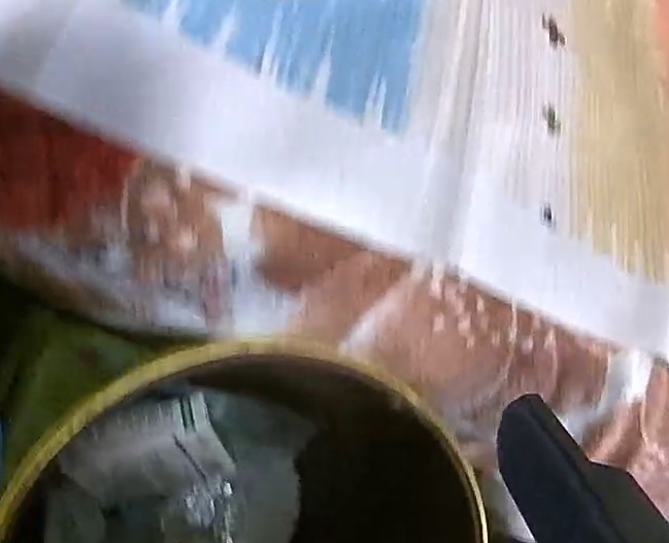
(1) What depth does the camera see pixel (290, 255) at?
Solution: The depth is 22.5 cm.
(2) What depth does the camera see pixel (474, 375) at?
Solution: The depth is 27.6 cm.
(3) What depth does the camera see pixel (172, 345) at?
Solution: The depth is 27.4 cm.
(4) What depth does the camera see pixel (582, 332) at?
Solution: The depth is 28.0 cm.
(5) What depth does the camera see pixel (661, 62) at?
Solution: The depth is 37.9 cm.
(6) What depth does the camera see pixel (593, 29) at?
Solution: The depth is 34.0 cm.
